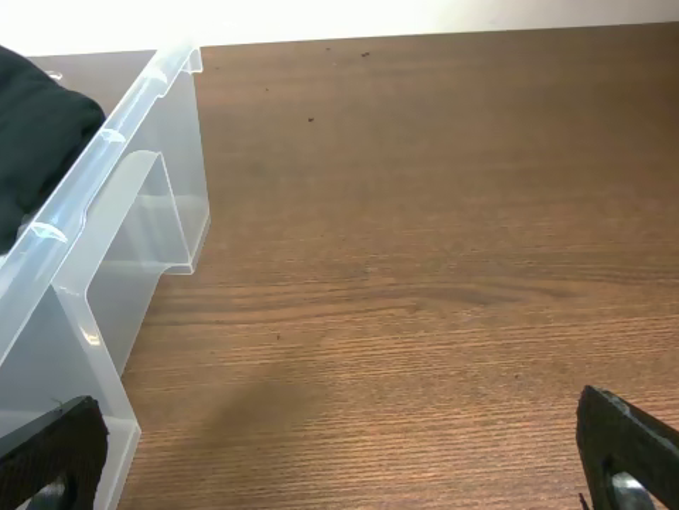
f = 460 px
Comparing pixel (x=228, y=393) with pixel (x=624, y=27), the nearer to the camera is pixel (x=228, y=393).
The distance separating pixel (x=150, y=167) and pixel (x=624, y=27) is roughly 66.6 cm.
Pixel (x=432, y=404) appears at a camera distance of 24.1 cm.
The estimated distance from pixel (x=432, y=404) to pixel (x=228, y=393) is 10.7 cm.
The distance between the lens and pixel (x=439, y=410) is 24.0 cm.
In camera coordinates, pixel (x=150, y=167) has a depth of 21.4 cm.
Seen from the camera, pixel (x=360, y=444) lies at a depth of 22.6 cm.
